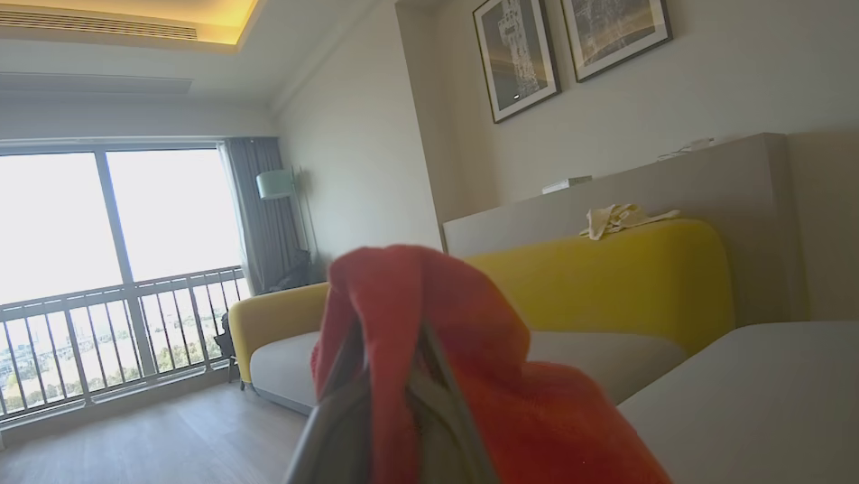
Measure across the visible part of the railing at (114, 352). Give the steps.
Real size ≈ 71.3 cm
Edges: (102, 288), (122, 389)
Apparent size = √((122 − 102)² + (389 − 288)²) = 103 px
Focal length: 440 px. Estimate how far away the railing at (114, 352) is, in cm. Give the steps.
Depth = focal length × real size / apparent size = 440 × 71.3 / 103 = 304.6 cm
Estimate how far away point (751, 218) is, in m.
1.189
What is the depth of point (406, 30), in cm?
229.0
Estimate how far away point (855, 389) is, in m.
0.641
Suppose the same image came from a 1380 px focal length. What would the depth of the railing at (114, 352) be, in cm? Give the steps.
Depth = focal length × real size / apparent size = 1380 × 71.3 / 103 = 955.3 cm
